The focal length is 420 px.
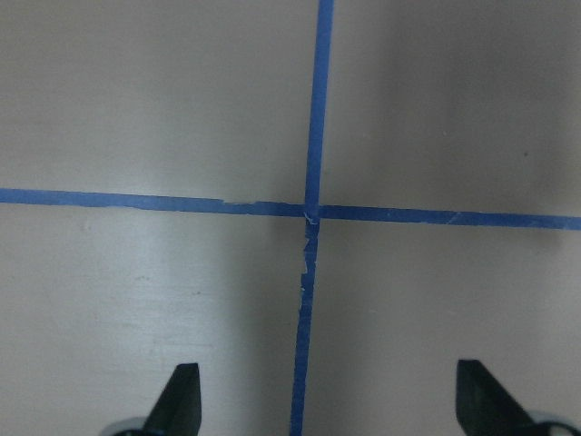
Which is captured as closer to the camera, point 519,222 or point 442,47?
point 442,47

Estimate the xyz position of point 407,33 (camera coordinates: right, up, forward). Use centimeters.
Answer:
(7.7, 12.6, 28.5)

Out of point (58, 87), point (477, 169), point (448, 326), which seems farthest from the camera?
point (448, 326)

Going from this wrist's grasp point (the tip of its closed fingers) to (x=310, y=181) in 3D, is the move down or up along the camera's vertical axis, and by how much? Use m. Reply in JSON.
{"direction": "up", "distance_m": 0.085}

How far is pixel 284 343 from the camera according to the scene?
320 millimetres

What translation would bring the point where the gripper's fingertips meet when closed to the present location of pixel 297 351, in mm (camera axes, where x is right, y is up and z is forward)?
(-9, -44, 162)

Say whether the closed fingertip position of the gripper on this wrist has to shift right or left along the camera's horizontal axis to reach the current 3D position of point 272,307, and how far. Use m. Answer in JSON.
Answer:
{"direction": "left", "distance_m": 0.027}

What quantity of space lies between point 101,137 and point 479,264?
0.942 feet

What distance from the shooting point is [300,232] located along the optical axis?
1.001ft

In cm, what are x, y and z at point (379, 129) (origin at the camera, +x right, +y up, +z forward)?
(6.0, 6.3, 29.5)

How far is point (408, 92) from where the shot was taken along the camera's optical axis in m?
0.292

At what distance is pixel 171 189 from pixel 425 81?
0.192 metres

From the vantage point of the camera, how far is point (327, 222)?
0.305 meters

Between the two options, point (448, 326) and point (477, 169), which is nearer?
point (477, 169)

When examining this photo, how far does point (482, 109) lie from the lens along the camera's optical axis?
297 mm

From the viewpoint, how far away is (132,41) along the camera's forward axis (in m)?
0.276

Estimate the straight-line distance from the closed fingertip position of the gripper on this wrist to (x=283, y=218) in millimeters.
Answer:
155

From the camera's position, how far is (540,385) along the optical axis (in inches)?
13.36

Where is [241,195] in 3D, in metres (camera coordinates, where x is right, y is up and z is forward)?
(-0.037, 0.017, 0.298)

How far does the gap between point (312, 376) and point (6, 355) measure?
22.8 centimetres

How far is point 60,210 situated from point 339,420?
10.31 inches

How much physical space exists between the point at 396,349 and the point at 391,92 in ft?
0.630

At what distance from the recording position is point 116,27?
10.78 inches

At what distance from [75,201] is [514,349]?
0.348 meters

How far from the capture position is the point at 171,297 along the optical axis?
0.308m

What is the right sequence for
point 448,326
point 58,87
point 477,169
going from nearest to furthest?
point 58,87, point 477,169, point 448,326
